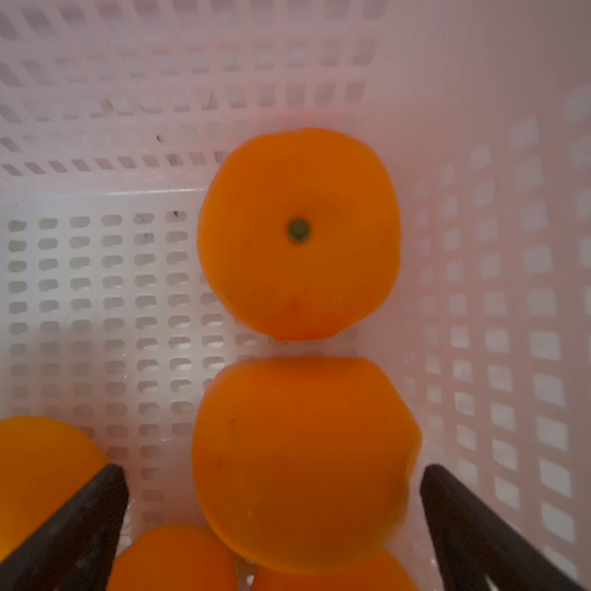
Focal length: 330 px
Q1. how much further does the gripper need to advance to be level with the white basket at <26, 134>
1) 56 mm
2) 80 mm
A1. 2)

Q2. What is the Euclidean distance from the gripper fingertips to the orange at <299, 218>?
1) 156 mm
2) 16 mm
3) 73 mm
4) 35 mm
A2. 3)

Q3. Determine, in the wrist camera frame, whether the TCP must shift up or down to point straight at the white basket.
1) up
2) down
A3. 1)

Q4. Give the horizontal offset in the image from the fingertips to the white basket.
1) 98 mm right
2) 98 mm left
A4. 2)

